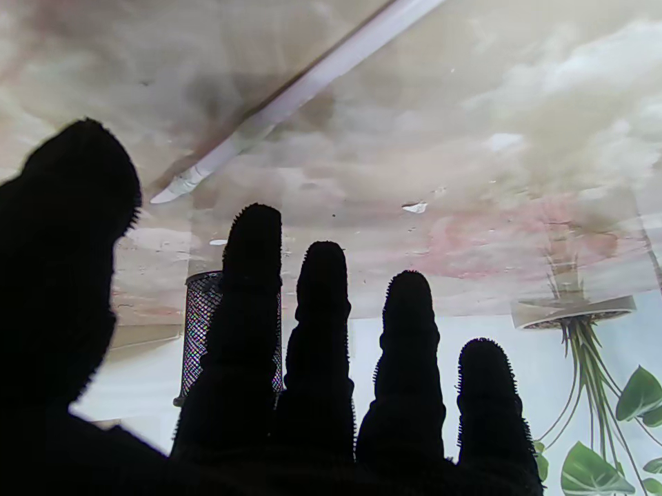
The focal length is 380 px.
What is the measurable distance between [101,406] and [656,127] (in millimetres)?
618

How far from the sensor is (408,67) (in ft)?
0.362

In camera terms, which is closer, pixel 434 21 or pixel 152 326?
pixel 434 21

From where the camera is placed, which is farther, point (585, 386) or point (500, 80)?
point (585, 386)

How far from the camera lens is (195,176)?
0.155m

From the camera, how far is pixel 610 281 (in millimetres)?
442

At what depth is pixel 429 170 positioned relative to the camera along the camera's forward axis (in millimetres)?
169

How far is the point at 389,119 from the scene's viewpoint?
13.3cm

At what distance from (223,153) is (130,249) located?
5.49 inches

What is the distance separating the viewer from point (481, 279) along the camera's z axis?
389 mm

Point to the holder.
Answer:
[199,324]

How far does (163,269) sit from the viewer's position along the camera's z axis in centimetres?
28.7

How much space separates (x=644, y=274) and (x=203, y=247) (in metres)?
0.445

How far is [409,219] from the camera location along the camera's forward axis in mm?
223

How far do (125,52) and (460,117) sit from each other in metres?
0.106

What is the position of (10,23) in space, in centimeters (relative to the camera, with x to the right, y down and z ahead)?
(-7.6, -5.3, 8.1)

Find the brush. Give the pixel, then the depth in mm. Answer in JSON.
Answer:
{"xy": [296, 97], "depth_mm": 117}

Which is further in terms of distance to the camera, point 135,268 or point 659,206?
point 135,268

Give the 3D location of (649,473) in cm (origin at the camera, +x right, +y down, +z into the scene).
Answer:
(49.5, 35.3, 62.3)
